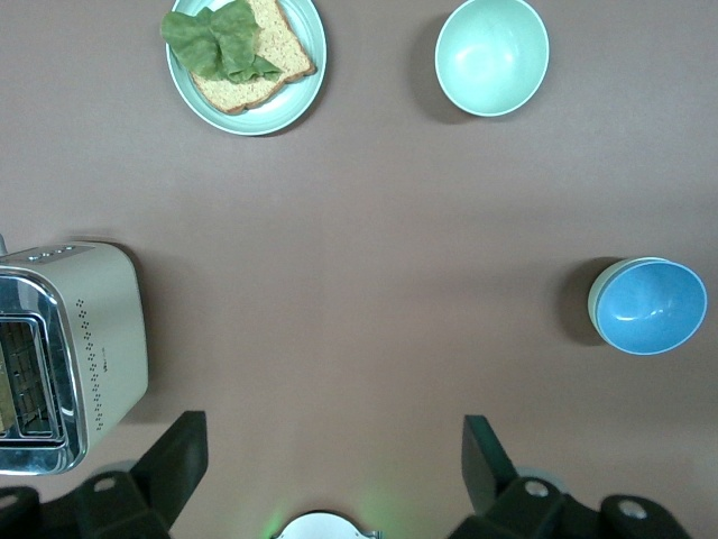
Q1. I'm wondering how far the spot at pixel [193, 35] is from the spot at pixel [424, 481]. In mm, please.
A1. 726 mm

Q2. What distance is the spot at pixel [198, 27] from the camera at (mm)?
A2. 528 mm, roughly.

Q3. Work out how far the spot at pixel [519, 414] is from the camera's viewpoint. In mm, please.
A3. It's 682 mm away.

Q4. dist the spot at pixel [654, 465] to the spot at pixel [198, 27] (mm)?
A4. Roughly 929 mm in a straight line.

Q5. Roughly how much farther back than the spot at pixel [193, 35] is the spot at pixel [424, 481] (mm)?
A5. 184 mm more distance.

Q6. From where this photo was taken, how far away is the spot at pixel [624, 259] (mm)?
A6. The camera is 626 mm from the spot at pixel [624, 259].

